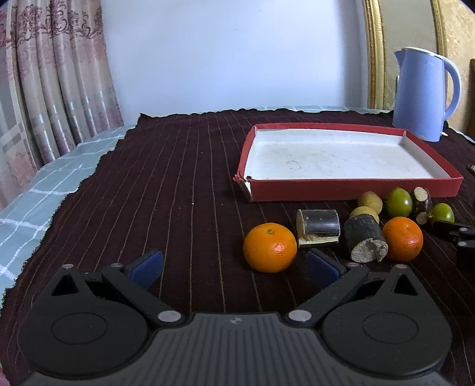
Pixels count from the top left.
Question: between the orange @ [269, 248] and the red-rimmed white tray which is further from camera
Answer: Out of the orange @ [269, 248] and the red-rimmed white tray, the one further from the camera is the red-rimmed white tray.

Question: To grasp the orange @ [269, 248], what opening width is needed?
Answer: A gripper closing on the orange @ [269, 248] needs an opening of about 4.1 cm.

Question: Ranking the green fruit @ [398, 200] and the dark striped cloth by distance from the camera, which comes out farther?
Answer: Between the green fruit @ [398, 200] and the dark striped cloth, the more distant from the lens is the dark striped cloth.

